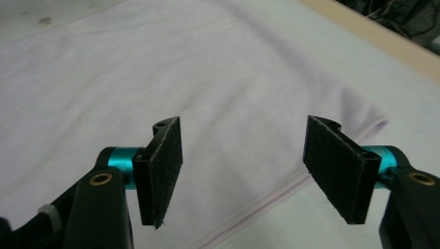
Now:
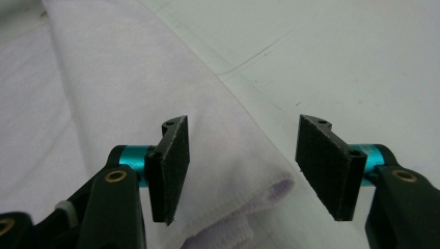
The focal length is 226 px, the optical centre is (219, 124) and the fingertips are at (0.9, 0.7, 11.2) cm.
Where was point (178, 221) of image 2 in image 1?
[169, 224]
